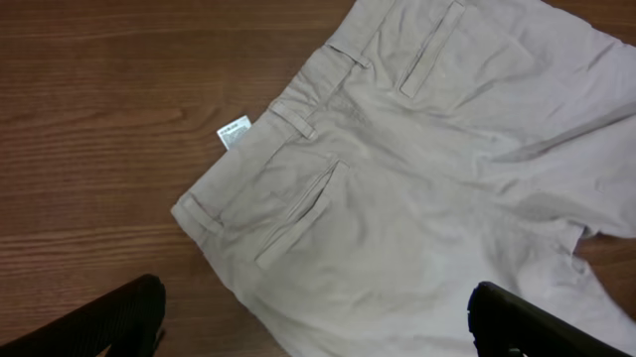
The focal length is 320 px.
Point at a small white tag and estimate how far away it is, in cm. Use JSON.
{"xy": [236, 131], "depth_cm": 35.5}
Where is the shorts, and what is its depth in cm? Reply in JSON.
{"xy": [417, 178], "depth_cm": 37.5}
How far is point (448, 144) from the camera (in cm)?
38.3
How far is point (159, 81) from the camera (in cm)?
35.1
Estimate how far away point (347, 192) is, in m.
0.363
